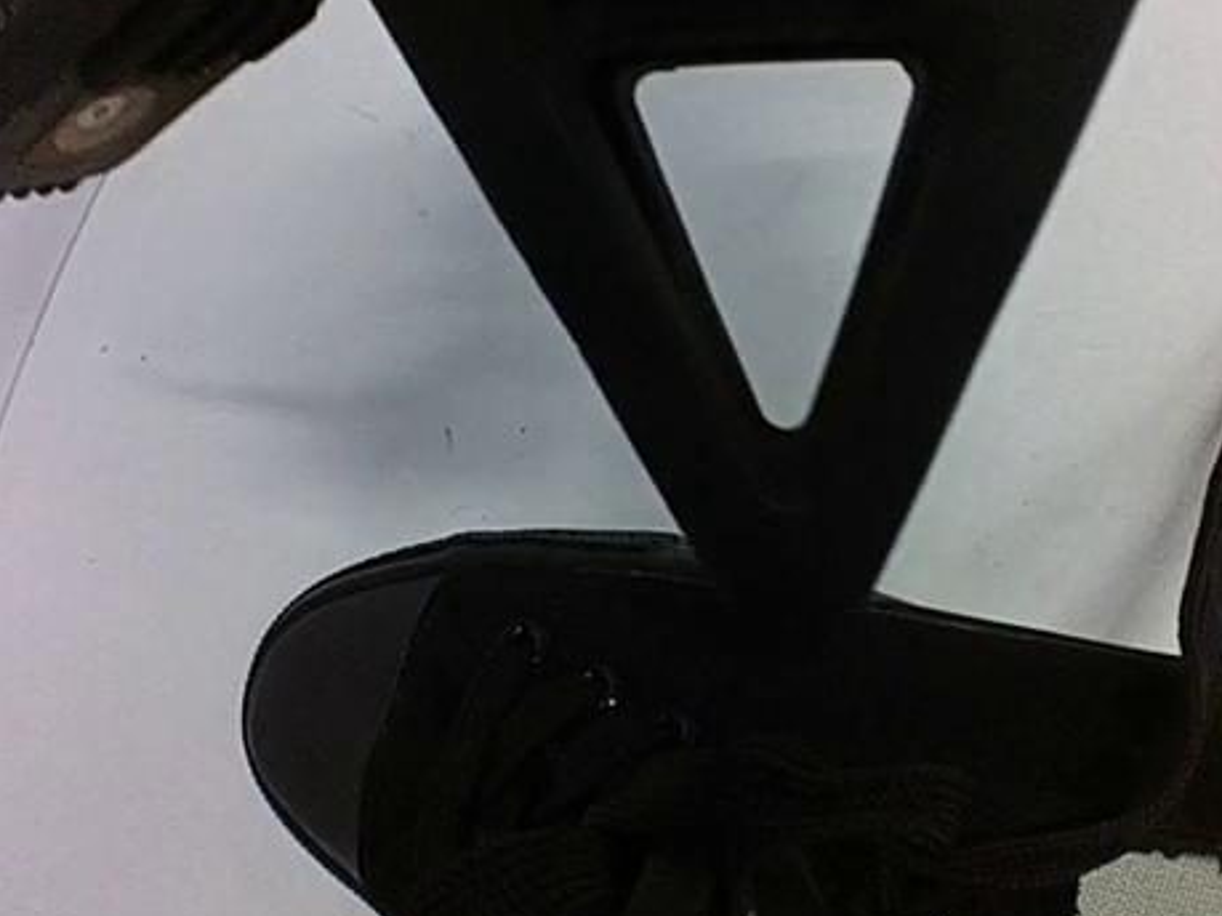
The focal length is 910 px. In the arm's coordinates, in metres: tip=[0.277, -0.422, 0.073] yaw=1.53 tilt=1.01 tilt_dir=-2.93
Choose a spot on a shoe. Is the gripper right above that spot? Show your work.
Shoe: pixel (603, 776)
Going straight down, the gripper lands at: (885, 800)
Offset right in the picture ≈ -0.031 m
Offset up in the picture ≈ 0.004 m
Picture right, in the arm's axes = (cos(yaw), sin(yaw)) = (cos(1.53), sin(1.53)) = (0.041, 0.999)
Picture up, in the arm's axes = (-sin(yaw), cos(yaw)) = (-0.999, 0.041)
Move = offset right × picture right + offset up × picture up = -0.031 × (0.041, 0.999) + 0.004 × (-0.999, 0.041) = (-0.005, -0.031) m
New position = tip + move = (0.277, -0.422) + (-0.005, -0.031) = (0.272, -0.453) m
Distance to move = √((-0.005)² + (-0.031)²) = 0.031 m
Lined up (within 0.02 m)? 0.031 ≥ 0.02, so no
